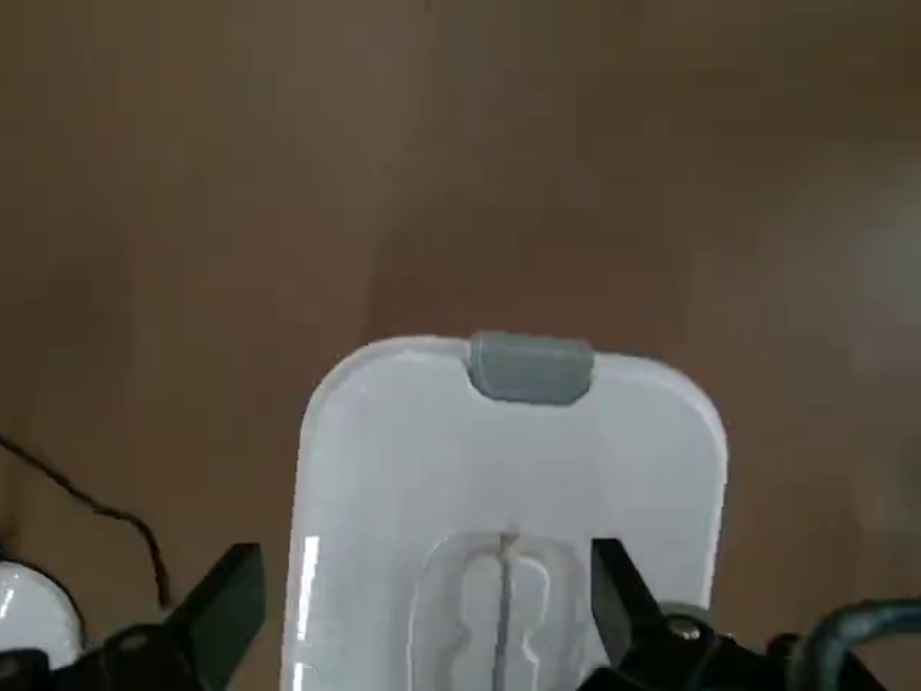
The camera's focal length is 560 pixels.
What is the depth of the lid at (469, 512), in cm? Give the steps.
Actual span ≈ 23.4 cm
Endpoints: (294, 512), (718, 512)
Apparent span = 718 - 294 = 424 px
Depth = focal length * actual span / apparent span = 560 * 23.4 / 424 = 30.9 cm
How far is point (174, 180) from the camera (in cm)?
42.3
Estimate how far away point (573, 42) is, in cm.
42.8
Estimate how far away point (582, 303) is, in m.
0.454
